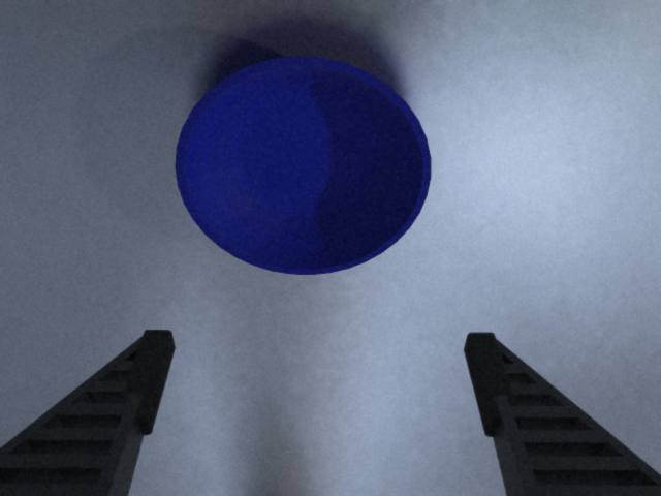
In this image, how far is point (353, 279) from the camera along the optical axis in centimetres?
26.4

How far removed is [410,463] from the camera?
1.227 ft

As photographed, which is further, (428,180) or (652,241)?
(652,241)

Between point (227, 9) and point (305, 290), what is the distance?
0.435 feet

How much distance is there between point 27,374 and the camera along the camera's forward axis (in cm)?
30.5

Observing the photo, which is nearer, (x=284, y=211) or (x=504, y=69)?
(x=504, y=69)

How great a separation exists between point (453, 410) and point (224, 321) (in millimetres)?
153

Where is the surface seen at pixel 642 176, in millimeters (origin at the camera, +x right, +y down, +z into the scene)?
(130, -30, 229)

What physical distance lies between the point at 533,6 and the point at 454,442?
0.888 feet

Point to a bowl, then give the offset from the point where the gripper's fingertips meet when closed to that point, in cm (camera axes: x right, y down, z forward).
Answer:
(303, 165), offset (-0.8, -5.7, 7.0)

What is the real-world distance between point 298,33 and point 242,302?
0.439 ft

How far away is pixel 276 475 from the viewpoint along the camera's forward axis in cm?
38.1

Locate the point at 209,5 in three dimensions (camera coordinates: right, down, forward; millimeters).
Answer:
(-40, -80, 183)

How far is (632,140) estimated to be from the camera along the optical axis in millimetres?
218

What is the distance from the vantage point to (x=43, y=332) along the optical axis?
0.283 metres

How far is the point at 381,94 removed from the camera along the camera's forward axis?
183 millimetres

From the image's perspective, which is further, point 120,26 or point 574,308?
point 574,308

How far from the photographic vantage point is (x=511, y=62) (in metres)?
0.197
